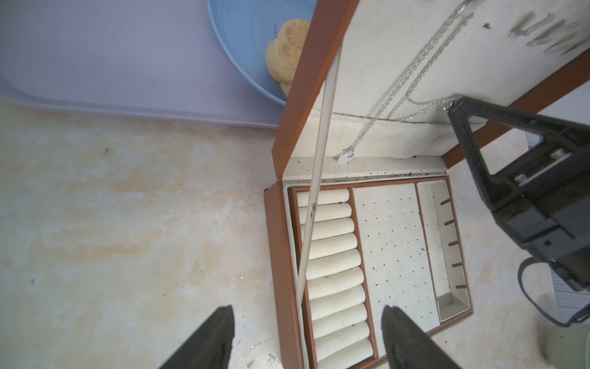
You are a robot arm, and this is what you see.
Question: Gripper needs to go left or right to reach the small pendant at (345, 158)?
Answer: right

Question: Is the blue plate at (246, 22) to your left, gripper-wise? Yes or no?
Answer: yes

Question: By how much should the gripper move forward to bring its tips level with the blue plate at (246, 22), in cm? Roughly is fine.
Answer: 23 centimetres

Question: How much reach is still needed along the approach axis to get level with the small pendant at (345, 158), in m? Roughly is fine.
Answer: 0.12 metres

